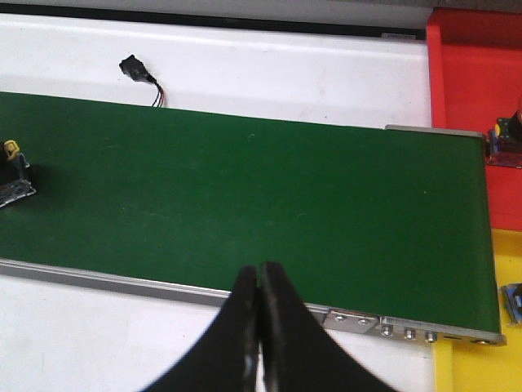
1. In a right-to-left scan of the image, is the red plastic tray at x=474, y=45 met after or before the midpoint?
before
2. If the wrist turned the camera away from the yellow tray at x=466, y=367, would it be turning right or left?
left
